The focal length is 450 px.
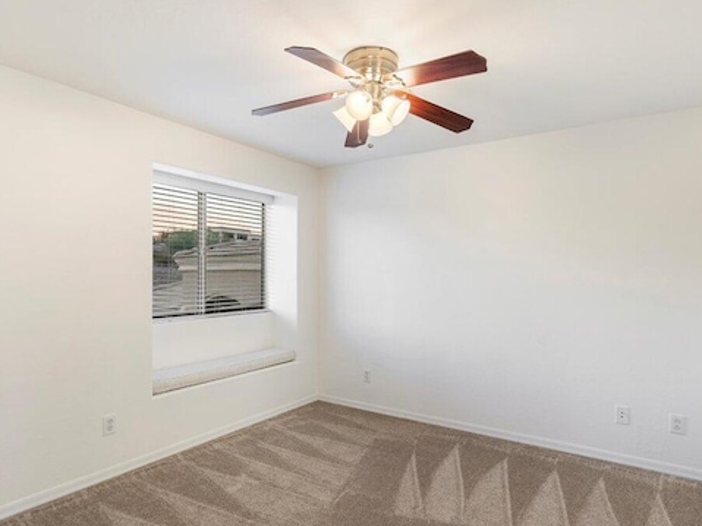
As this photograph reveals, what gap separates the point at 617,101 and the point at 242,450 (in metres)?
3.38

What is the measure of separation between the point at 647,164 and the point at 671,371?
1.37m

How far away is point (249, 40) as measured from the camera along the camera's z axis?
6.83ft

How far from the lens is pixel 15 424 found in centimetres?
238

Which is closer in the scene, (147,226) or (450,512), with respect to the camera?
(450,512)

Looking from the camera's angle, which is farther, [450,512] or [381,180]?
[381,180]

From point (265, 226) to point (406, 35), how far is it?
2.89 metres

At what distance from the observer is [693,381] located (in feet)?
9.20

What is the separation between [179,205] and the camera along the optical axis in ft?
12.4

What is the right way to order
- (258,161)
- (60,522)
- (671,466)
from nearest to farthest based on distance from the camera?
(60,522)
(671,466)
(258,161)

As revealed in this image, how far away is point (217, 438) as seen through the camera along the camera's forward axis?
3.41 m

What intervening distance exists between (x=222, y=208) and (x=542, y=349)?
2.98 metres

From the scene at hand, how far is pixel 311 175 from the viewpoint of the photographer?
14.7 ft

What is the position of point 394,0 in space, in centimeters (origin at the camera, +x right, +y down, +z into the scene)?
(17, -101, 176)

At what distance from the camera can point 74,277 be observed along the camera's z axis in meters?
2.65

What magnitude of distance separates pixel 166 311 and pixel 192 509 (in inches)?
67.9

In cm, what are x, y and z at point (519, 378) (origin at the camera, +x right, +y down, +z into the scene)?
(130, 89, 342)

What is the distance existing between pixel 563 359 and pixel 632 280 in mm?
722

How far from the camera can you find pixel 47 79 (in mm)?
2538

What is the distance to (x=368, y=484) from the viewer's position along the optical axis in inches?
106

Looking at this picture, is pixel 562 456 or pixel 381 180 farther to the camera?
pixel 381 180

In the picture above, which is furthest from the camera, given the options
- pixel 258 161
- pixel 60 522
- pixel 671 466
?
pixel 258 161

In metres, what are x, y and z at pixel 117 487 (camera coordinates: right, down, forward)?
(-1.40, 1.35, 2.66)
